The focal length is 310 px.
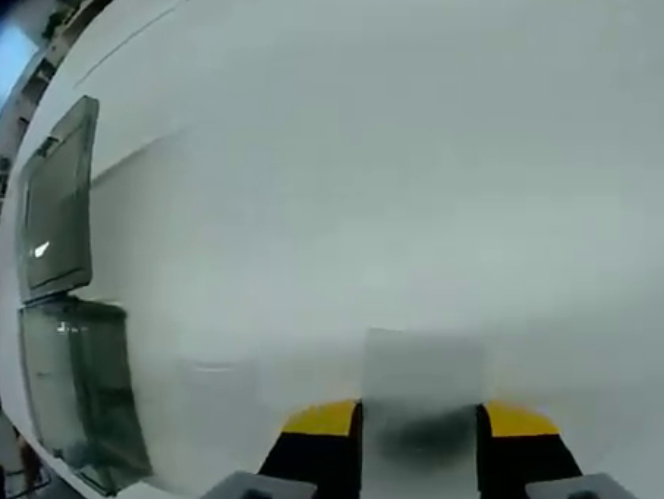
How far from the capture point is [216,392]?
140mm

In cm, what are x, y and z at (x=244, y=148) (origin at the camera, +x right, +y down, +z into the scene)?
(-5.3, -5.7, 16.8)

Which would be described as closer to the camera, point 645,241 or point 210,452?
point 645,241

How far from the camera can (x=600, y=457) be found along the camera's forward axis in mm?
80

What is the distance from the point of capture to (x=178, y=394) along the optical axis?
0.147 m

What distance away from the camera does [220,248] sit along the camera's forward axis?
15.6cm

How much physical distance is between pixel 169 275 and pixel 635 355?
25.4 centimetres

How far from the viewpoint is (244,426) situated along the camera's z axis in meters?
0.132

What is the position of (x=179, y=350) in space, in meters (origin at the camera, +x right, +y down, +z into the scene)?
(-0.088, 0.052, 0.151)

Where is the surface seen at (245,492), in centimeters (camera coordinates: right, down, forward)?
(-2.4, 5.2, 5.2)

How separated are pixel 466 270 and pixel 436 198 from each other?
3.6cm

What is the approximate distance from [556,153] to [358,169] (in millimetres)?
102

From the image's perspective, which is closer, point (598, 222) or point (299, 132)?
point (598, 222)

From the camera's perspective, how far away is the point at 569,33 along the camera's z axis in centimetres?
13.7

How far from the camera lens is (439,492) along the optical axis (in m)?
0.101

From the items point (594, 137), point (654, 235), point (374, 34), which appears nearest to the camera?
point (654, 235)

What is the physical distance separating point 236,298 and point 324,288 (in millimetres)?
46

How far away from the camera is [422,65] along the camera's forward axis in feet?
0.504

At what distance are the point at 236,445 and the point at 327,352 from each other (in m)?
0.074

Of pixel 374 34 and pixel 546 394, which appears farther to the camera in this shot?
pixel 374 34

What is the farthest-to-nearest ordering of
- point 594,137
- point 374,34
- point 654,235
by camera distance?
point 374,34
point 594,137
point 654,235

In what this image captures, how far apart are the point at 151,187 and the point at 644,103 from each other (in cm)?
34.5

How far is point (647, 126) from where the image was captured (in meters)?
0.107
